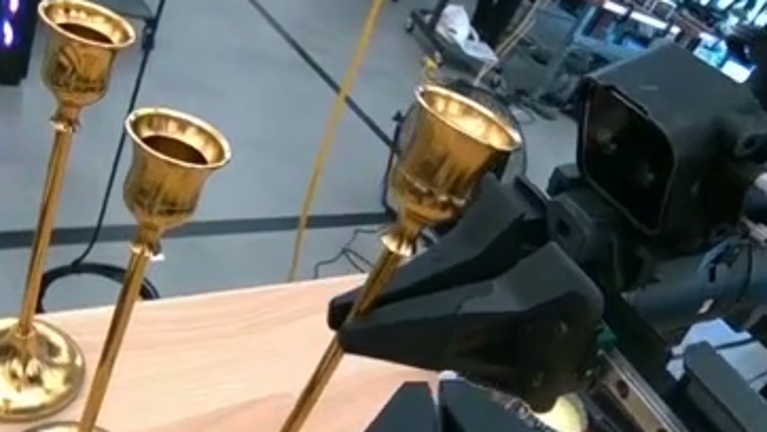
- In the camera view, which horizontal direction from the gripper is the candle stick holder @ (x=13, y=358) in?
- Left
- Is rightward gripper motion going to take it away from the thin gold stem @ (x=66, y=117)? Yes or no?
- Yes
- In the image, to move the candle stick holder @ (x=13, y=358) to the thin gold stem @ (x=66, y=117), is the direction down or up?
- Up
